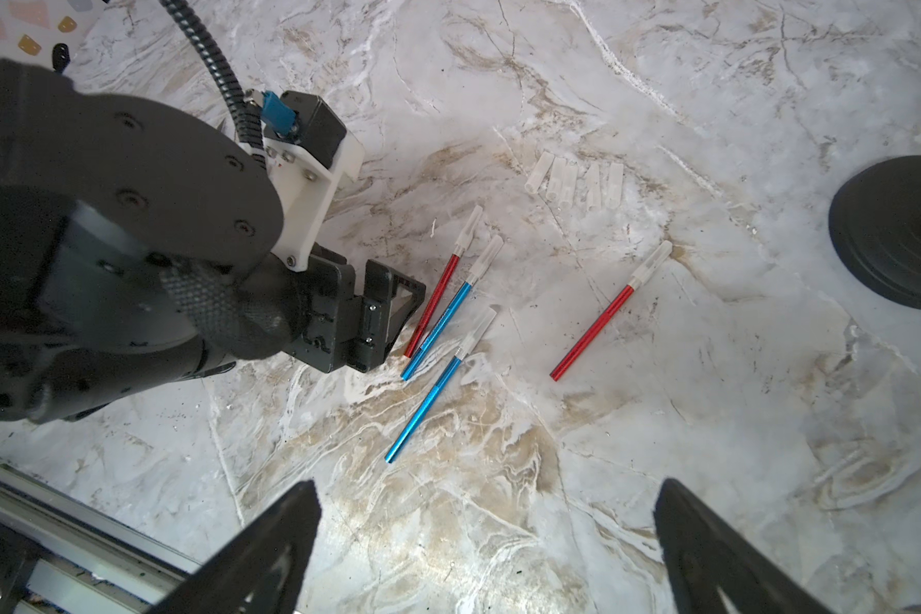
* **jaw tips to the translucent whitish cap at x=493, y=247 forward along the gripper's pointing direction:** 24 cm.
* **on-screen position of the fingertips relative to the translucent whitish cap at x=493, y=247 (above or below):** Below.
